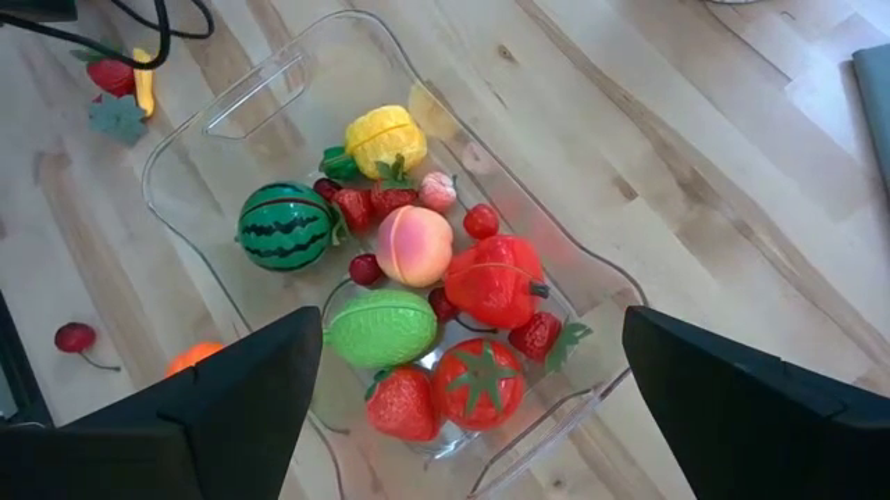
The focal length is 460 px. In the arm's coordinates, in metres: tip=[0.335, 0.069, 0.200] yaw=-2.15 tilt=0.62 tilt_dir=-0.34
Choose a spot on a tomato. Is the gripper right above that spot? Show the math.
Tomato: at (481, 382)
Where the gripper would land: (507, 346)
Offset right in the image ≈ -0.015 m
Offset up in the image ≈ -0.022 m
Image right, in the arm's axes = (cos(yaw), sin(yaw)) = (cos(-2.15), sin(-2.15)) = (-0.547, -0.837)
Image up, in the arm's axes = (-sin(yaw), cos(yaw)) = (0.837, -0.547)
Move = offset right * image right + offset up * image up = -0.015 * (-0.547, -0.837) + (-0.022) * (0.837, -0.547) = (-0.010, 0.025) m
Goal = tip + move = (0.335, 0.069) + (-0.010, 0.025) = (0.325, 0.094) m
Distance to move = sqrt((-0.010)^2 + 0.025^2) = 0.027 m
Lined up (within 0.02 m)? 0.027 >= 0.02, so no
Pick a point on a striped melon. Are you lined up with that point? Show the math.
Striped melon: at (285, 227)
Where the gripper would land: (507, 346)
Offset right in the image ≈ -0.139 m
Offset up in the image ≈ 0.075 m
Image right, in the arm's axes = (cos(yaw), sin(yaw)) = (cos(-2.15), sin(-2.15)) = (-0.547, -0.837)
Image up, in the arm's axes = (-sin(yaw), cos(yaw)) = (0.837, -0.547)
Move = offset right * image right + offset up * image up = -0.139 * (-0.547, -0.837) + 0.075 * (0.837, -0.547) = (0.139, 0.075) m
Goal = tip + move = (0.335, 0.069) + (0.139, 0.075) = (0.474, 0.144) m
Distance to move = sqrt(0.139^2 + 0.075^2) = 0.158 m
Lined up (within 0.02 m)? 0.158 >= 0.02, so no
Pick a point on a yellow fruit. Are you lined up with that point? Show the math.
Yellow fruit: at (387, 138)
Where the gripper would land: (507, 346)
Offset right in the image ≈ -0.076 m
Offset up in the image ≈ 0.138 m
Image right, in the arm's axes = (cos(yaw), sin(yaw)) = (cos(-2.15), sin(-2.15)) = (-0.547, -0.837)
Image up, in the arm's axes = (-sin(yaw), cos(yaw)) = (0.837, -0.547)
Move = offset right * image right + offset up * image up = -0.076 * (-0.547, -0.837) + 0.138 * (0.837, -0.547) = (0.157, -0.012) m
Goal = tip + move = (0.335, 0.069) + (0.157, -0.012) = (0.492, 0.057) m
Distance to move = sqrt(0.157^2 + (-0.012)^2) = 0.157 m
Lined up (within 0.02 m)? 0.157 >= 0.02, so no
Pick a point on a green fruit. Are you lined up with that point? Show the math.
Green fruit: at (383, 328)
Where the gripper would land: (507, 346)
Offset right in the image ≈ -0.075 m
Offset up in the image ≈ 0.010 m
Image right, in the arm's axes = (cos(yaw), sin(yaw)) = (cos(-2.15), sin(-2.15)) = (-0.547, -0.837)
Image up, in the arm's axes = (-sin(yaw), cos(yaw)) = (0.837, -0.547)
Move = offset right * image right + offset up * image up = -0.075 * (-0.547, -0.837) + 0.010 * (0.837, -0.547) = (0.049, 0.057) m
Goal = tip + move = (0.335, 0.069) + (0.049, 0.057) = (0.384, 0.126) m
Distance to move = sqrt(0.049^2 + 0.057^2) = 0.075 m
Lined up (within 0.02 m)? 0.075 >= 0.02, so no
